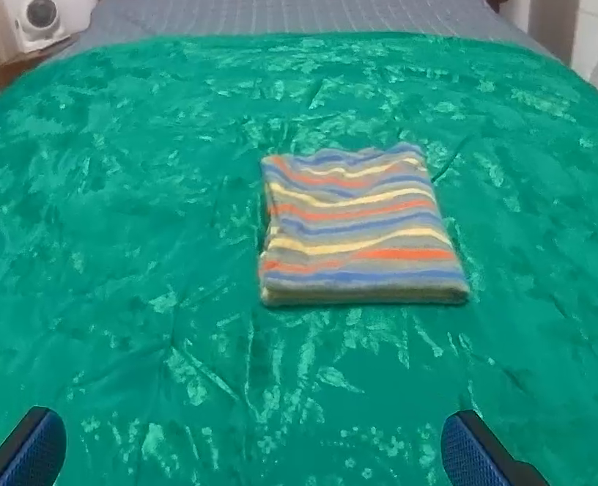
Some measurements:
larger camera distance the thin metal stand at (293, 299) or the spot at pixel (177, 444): not in frame
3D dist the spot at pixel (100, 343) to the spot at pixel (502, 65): 0.93 meters
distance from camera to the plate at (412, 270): not found
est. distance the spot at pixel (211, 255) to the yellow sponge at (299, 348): not in frame
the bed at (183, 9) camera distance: 1.32 meters
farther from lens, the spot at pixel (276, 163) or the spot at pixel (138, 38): the spot at pixel (138, 38)
